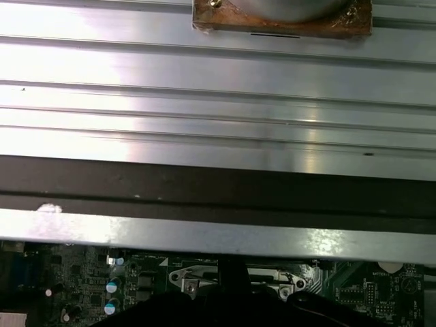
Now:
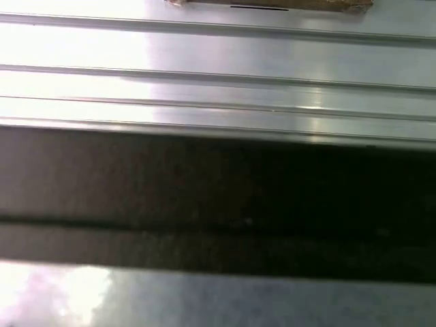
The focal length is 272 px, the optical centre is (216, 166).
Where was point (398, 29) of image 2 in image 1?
[393, 55]
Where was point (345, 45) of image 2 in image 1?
[347, 69]
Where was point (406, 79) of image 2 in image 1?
[400, 98]
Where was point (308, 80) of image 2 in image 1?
[315, 98]
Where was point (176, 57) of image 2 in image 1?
[200, 77]
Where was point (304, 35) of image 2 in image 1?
[312, 59]
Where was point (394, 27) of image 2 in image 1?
[390, 53]
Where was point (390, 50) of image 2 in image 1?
[386, 73]
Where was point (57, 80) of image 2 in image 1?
[95, 95]
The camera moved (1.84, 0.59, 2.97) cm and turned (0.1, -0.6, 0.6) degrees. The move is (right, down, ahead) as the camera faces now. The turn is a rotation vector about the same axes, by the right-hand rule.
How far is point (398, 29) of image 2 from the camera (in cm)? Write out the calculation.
In image 1: (393, 55)
Lens distortion: small
Without the rotation = (393, 55) rotated by (-0.1, 0.6, -0.6) degrees = (396, 53)
Shift in y = 53 − 29 = 24 px
Pixels from centre = 53 − 166 = -113 px
Depth = (focal length × move down − pixels from centre × move ahead) ÷ shift = (272 × 0.59 − (-113) × 2.97) ÷ 24 = (160.48 − (-335.61)) ÷ 24 = 496.09 ÷ 24 = 20.7 cm
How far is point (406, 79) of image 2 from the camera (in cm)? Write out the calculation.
In image 1: (400, 98)
Lens distortion: small
Without the rotation = (400, 98) rotated by (-0.1, 0.6, -0.6) degrees = (403, 96)
Shift in y = 96 − 79 = 17 px
Pixels from centre = 96 − 166 = -70 px
Depth = (focal length × move down − pixels from centre × move ahead) ÷ shift = (272 × 0.59 − (-70) × 2.97) ÷ 17 = (160.48 − (-207.9)) ÷ 17 = 368.38 ÷ 17 = 21.7 cm
